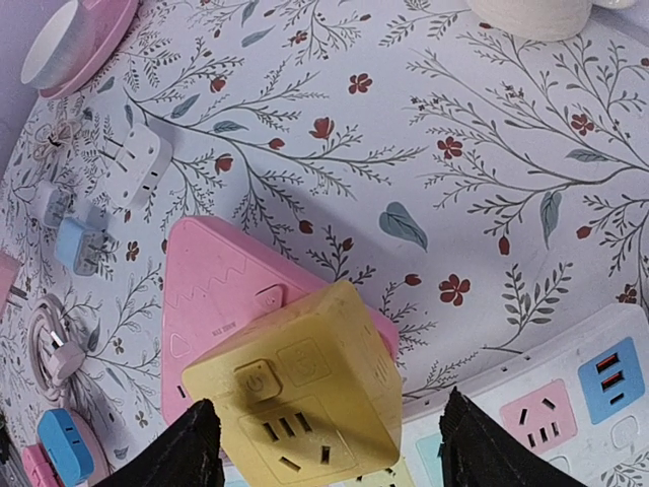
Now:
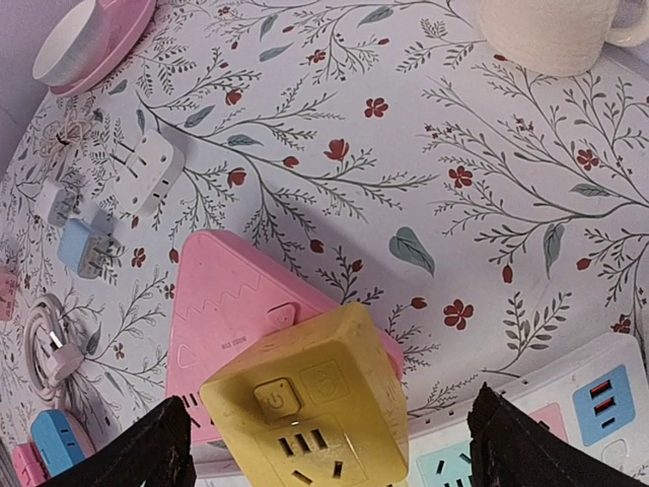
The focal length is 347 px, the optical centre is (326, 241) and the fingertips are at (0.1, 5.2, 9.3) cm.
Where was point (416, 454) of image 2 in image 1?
[415, 437]
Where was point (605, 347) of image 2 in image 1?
[610, 319]
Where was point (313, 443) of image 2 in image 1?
[298, 428]
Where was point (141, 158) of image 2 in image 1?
[130, 152]
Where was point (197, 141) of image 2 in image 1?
[184, 131]
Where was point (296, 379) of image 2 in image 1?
[275, 360]
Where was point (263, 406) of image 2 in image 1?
[244, 389]
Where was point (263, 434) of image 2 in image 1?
[246, 419]
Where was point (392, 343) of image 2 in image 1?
[386, 322]
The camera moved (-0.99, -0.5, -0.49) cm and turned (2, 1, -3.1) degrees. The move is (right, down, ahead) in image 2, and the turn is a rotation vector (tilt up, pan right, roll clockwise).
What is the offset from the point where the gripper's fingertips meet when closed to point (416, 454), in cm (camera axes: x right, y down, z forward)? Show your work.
Same point in image 1: (415, 437)
Lens distortion: too large to triangulate
Estimated depth ~ 14.3 cm
Right of the camera ~ 4.4 cm
Down from the camera ~ 10.3 cm
From the fingertips = (right, down, depth) - fingertips = (4.4, 10.3, 14.3) - (0.1, 5.2, 9.3) = (4.3, 5.1, 5.0) cm
Would closing now pinch that exact spot? no
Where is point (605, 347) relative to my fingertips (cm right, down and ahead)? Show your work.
Same point in image 1: (610, 319)
Lens distortion: too large to triangulate
Estimated depth ~ 13.0 cm
Right of the camera ~ 14.2 cm
Down from the camera ~ 5.4 cm
From the fingertips = (right, down, depth) - fingertips = (14.2, 5.4, 13.0) - (0.1, 5.2, 9.3) = (14.1, 0.2, 3.7) cm
Would closing now pinch that exact spot? no
